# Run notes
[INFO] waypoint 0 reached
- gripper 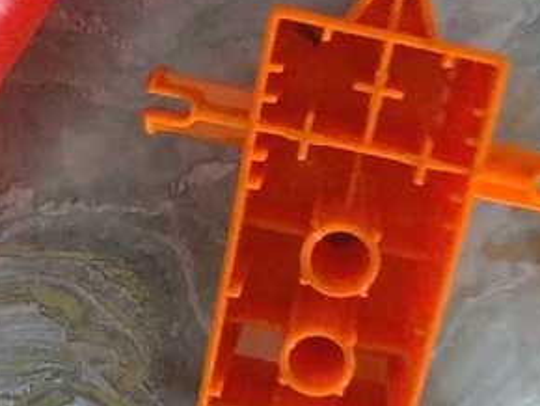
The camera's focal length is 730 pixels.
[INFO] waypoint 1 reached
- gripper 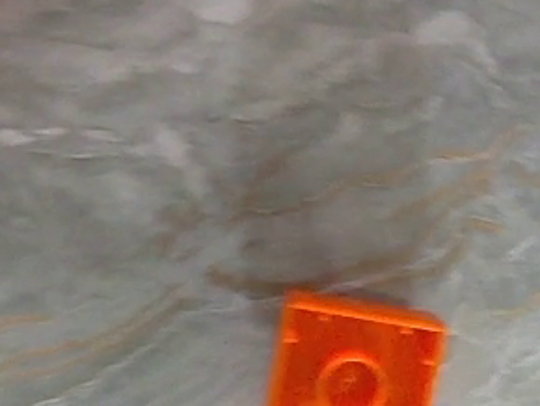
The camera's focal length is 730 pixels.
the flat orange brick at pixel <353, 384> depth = 6 inches.
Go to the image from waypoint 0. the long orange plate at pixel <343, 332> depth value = 4 inches.
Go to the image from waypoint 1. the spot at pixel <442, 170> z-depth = 6 inches.
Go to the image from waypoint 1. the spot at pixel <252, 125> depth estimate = 6 inches.
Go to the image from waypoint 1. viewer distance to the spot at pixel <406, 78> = 6 inches.
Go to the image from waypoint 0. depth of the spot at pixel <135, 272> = 5 inches.
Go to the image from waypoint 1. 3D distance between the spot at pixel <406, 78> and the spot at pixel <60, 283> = 3 inches.
